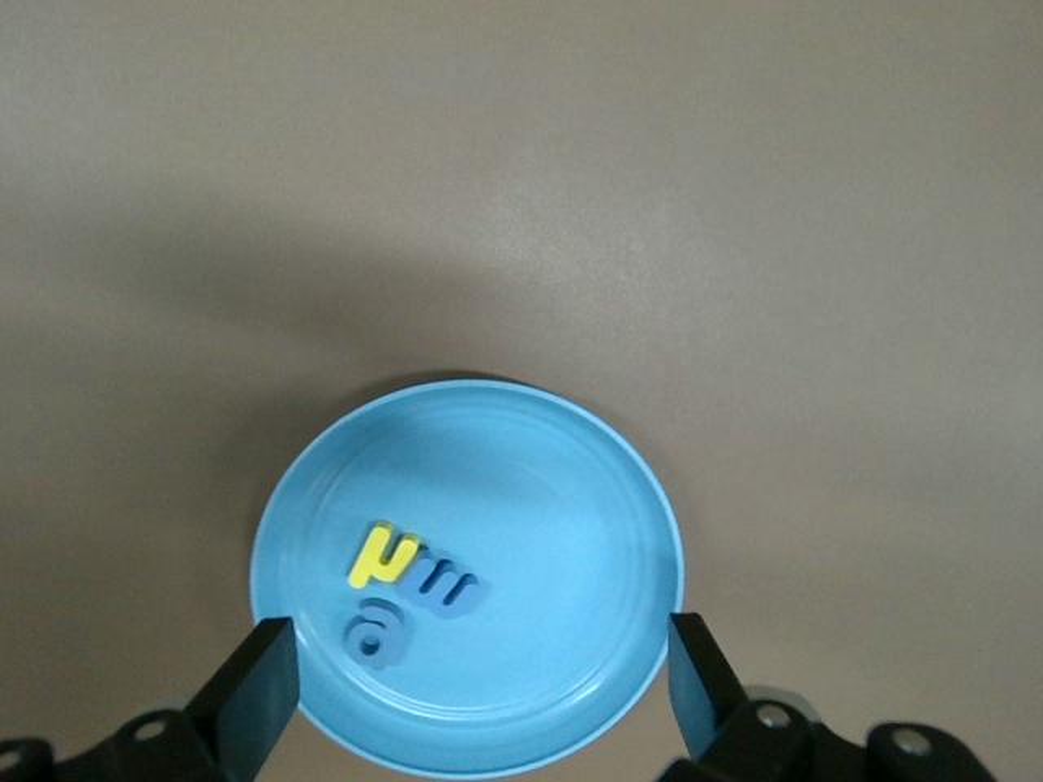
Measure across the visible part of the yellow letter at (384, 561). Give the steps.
True size ≈ 2.1 cm
Edge pixels: (362, 550), (403, 570)
Size in pixels = √((403 - 362)² + (570 - 550)²) = 46 px
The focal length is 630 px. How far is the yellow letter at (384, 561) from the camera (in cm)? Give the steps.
Distance = focal length · true size / size in pixels = 630 · 2.1 / 46 = 28.8 cm
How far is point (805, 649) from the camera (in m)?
0.331
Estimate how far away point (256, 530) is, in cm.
29.8
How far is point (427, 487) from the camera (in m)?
0.297
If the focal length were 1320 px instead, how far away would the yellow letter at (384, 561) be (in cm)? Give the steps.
Distance = focal length · true size / size in pixels = 1320 · 2.1 / 46 = 60.3 cm
